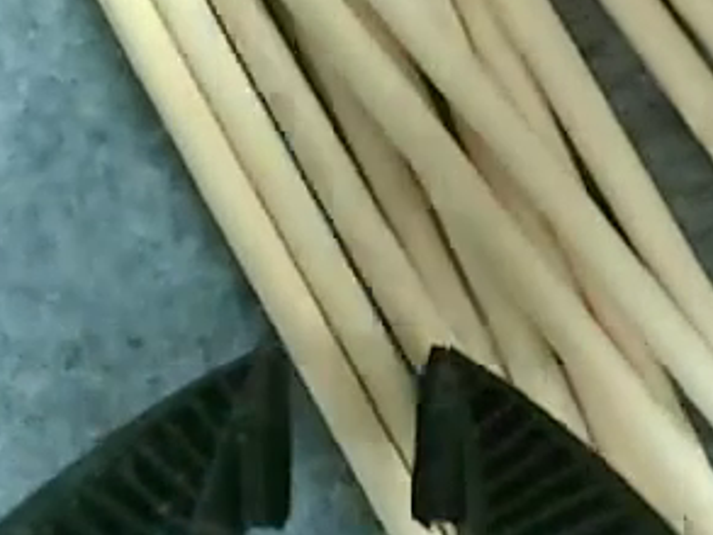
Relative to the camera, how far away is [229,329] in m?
0.134

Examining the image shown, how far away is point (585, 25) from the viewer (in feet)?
0.438

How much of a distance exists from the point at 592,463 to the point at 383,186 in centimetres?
4.2

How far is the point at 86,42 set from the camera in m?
0.132

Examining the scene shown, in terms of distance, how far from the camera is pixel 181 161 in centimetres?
13.3

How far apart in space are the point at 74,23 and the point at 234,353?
0.045 meters

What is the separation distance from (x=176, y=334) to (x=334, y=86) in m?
0.036

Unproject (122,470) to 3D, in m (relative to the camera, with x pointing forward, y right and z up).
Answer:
(0.104, -0.022, -0.019)

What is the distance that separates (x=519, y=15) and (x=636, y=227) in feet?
0.094

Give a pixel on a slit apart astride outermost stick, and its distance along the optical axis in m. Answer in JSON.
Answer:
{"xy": [181, 113], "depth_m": 0.128}

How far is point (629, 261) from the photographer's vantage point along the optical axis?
12.8cm

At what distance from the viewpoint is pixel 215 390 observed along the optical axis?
11.5cm

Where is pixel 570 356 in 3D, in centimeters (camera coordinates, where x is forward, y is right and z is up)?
(13.0, 2.5, -1.0)

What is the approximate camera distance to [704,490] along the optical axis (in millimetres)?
132

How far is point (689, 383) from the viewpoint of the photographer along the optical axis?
5.07 inches
